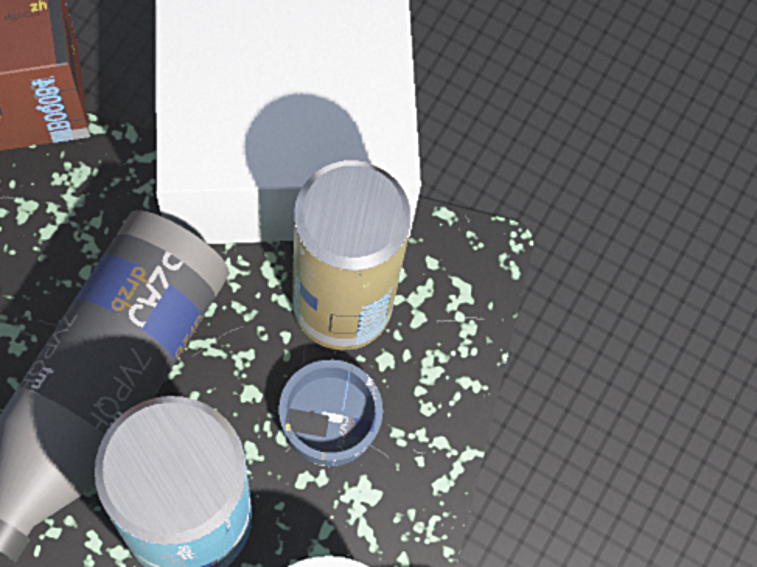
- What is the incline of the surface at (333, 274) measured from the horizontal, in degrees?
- 89 degrees
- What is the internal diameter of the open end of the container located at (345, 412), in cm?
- 4.5 cm
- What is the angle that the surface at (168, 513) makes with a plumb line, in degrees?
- 90 degrees
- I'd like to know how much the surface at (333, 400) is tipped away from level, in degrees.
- 0 degrees
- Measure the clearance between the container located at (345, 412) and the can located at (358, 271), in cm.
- 1.1 cm
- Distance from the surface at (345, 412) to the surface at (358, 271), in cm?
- 12.7 cm
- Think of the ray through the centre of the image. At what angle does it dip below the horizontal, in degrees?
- 70 degrees
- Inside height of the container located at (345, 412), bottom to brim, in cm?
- 1.6 cm
